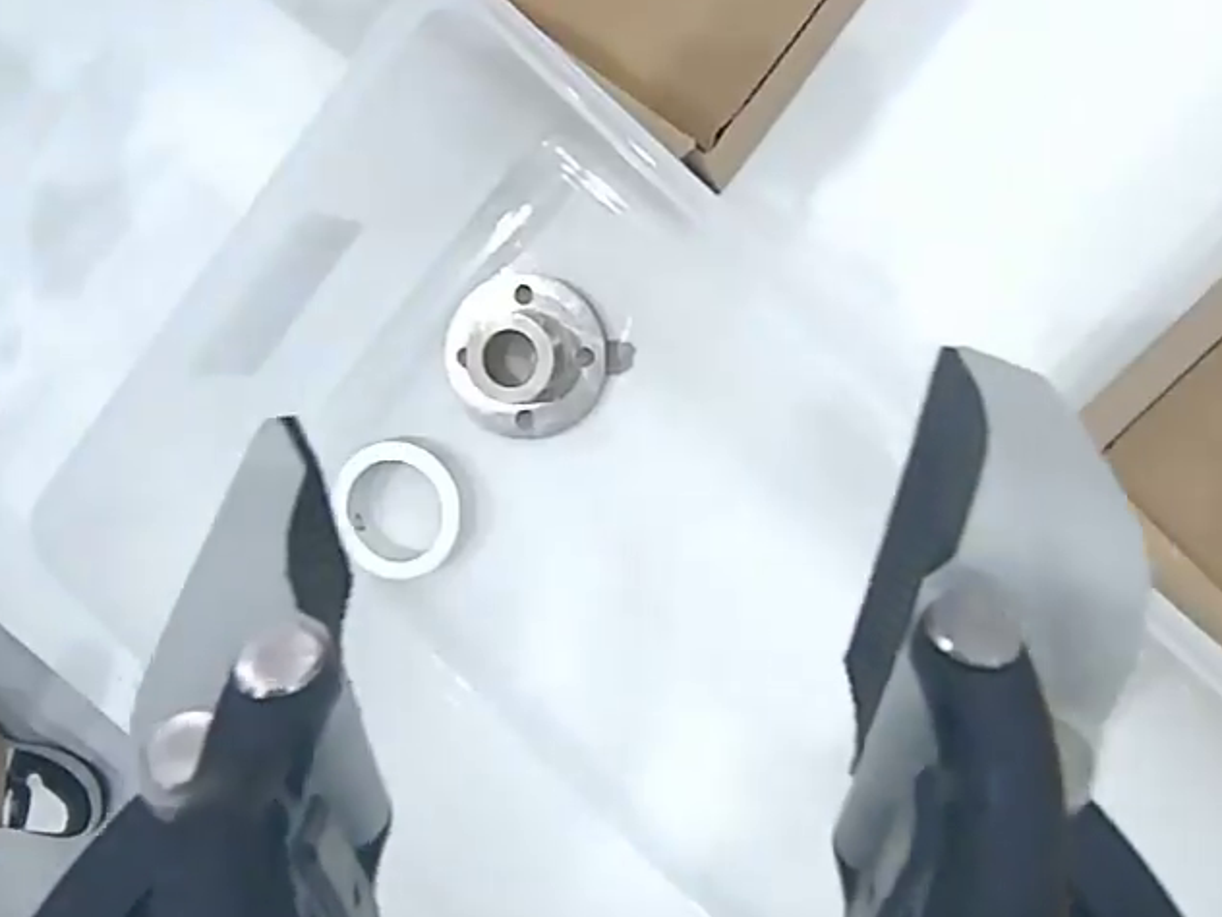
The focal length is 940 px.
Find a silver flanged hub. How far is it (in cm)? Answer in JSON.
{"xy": [528, 353], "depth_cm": 31.6}
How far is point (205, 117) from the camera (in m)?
0.34
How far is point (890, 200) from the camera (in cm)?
29.8
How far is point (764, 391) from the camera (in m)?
0.31
